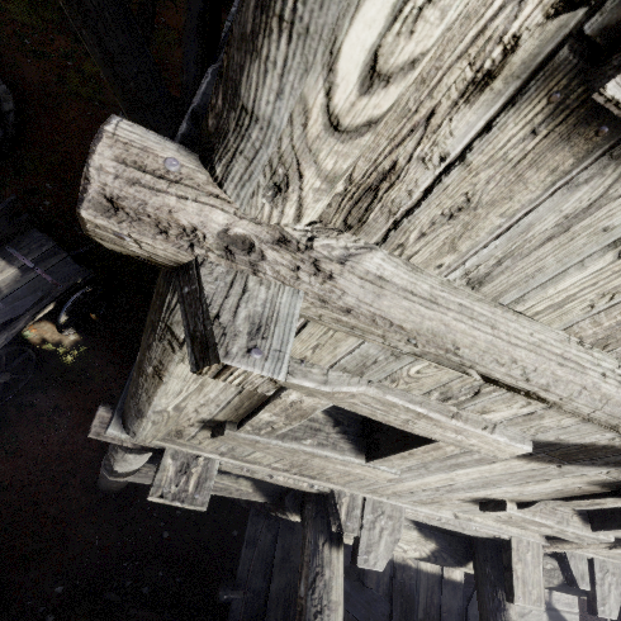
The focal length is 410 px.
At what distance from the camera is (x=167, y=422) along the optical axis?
271 cm

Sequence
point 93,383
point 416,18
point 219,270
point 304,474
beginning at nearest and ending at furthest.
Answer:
1. point 416,18
2. point 219,270
3. point 304,474
4. point 93,383

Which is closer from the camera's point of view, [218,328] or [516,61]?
[516,61]

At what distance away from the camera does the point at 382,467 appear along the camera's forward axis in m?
2.86

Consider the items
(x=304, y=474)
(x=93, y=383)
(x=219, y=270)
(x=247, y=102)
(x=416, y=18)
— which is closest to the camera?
(x=416, y=18)

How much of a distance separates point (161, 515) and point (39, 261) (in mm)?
5336

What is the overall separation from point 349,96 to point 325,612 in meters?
3.95

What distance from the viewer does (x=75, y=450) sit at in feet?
24.5

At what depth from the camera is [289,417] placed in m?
2.21

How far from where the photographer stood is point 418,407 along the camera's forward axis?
6.02ft

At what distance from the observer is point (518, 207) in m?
0.96

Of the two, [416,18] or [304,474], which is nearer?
[416,18]

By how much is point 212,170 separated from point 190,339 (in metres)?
0.41

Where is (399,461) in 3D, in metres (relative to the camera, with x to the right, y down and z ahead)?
(0.60, 1.02, 2.65)

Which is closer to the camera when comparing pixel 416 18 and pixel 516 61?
pixel 416 18

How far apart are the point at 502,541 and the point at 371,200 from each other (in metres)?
4.87

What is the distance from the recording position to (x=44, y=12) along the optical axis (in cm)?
1062

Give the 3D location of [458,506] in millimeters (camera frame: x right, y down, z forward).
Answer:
(1406, 1869, 3739)

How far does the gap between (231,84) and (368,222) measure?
1.46ft

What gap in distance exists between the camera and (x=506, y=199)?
3.10 feet

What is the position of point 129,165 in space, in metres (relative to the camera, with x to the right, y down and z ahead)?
(-0.40, -0.32, 0.93)

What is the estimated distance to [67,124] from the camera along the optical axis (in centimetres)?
999

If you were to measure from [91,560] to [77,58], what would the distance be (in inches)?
453
